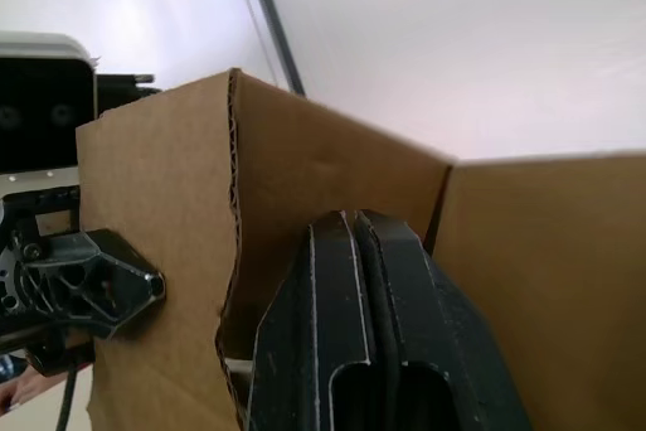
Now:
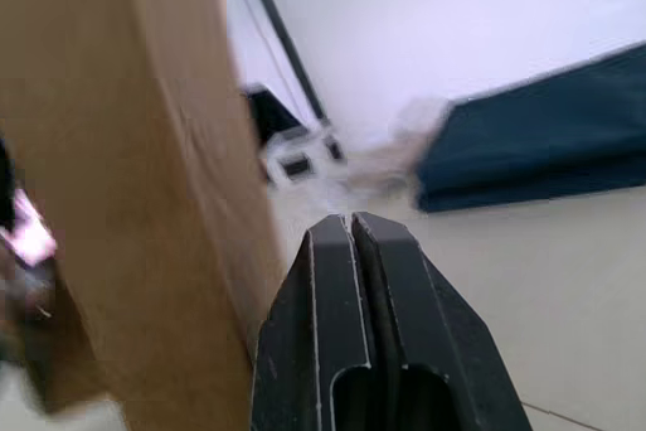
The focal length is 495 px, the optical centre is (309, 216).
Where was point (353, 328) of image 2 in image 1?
on the gripper
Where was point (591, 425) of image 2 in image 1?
out of view
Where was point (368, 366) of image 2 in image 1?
on the gripper
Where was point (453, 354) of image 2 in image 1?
on the gripper
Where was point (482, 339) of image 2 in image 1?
on the gripper
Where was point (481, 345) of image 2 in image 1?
on the gripper
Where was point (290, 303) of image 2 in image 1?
on the gripper
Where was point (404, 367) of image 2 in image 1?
on the gripper
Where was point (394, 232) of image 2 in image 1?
on the gripper
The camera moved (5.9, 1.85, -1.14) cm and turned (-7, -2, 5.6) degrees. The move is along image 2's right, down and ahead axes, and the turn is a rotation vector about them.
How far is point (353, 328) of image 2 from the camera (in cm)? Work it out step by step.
In image 1: it moves with the camera, so can't triangulate
Depth ≈ 6.3 cm
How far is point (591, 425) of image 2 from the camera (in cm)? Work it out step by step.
In image 1: out of view, so can't triangulate
Depth ≈ 24.1 cm
